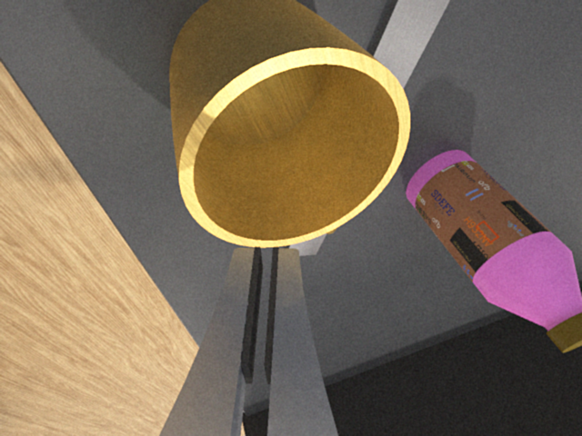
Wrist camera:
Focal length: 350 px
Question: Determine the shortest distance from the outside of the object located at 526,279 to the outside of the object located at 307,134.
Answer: Around 10.9 centimetres

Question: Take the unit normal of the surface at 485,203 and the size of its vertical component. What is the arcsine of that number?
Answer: Around 0 deg

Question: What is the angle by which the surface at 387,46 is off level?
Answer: Around 0 deg

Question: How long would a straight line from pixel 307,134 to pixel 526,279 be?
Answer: Around 16.9 centimetres

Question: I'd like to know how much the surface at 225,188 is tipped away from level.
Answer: Around 87 deg

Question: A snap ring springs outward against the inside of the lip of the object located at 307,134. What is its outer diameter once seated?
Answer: Around 8.6 centimetres

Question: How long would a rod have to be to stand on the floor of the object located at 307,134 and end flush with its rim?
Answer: Around 7.5 centimetres

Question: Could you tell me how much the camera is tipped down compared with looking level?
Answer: Around 39 deg

